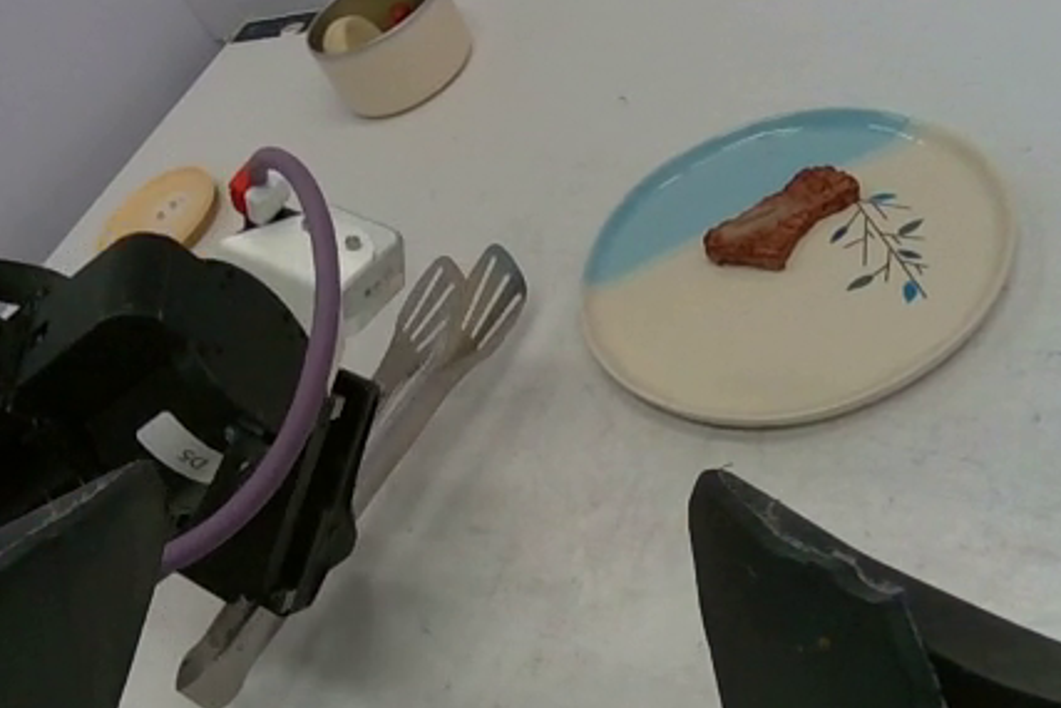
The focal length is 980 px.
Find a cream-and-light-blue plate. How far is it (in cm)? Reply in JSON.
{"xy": [893, 281], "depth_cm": 44.8}
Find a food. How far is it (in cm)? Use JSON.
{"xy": [754, 239], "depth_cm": 48.9}
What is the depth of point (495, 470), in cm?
49.1
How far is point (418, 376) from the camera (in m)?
0.51
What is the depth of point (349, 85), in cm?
74.5
